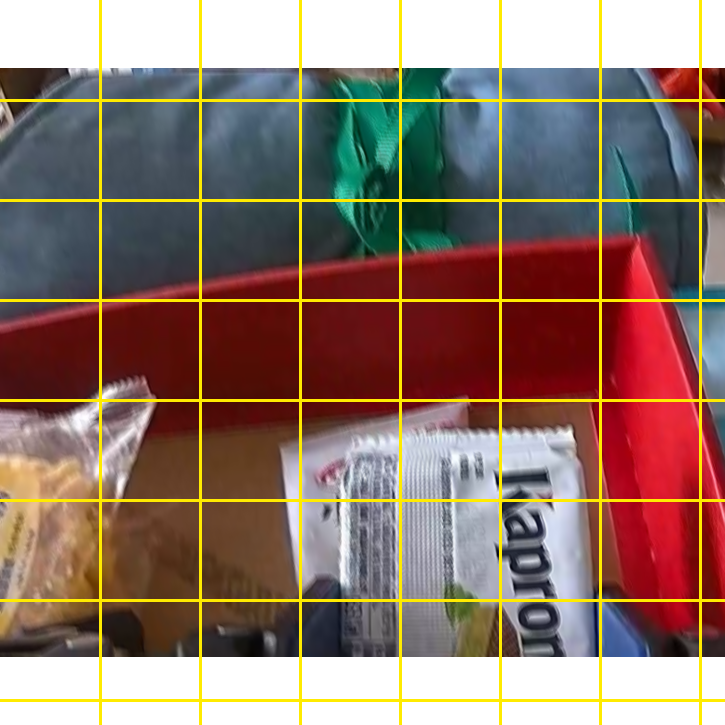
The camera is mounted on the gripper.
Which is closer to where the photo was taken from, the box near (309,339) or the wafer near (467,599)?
wafer
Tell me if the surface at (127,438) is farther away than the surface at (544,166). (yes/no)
No
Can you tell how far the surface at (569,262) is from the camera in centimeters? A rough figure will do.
23
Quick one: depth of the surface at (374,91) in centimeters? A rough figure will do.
35
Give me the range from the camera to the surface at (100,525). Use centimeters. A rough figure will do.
19
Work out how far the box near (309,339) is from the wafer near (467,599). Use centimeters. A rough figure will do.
14
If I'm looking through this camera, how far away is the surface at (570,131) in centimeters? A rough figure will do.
30
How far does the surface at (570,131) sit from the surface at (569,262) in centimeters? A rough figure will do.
11
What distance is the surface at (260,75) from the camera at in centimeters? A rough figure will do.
39
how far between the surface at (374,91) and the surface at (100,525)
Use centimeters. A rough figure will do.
26
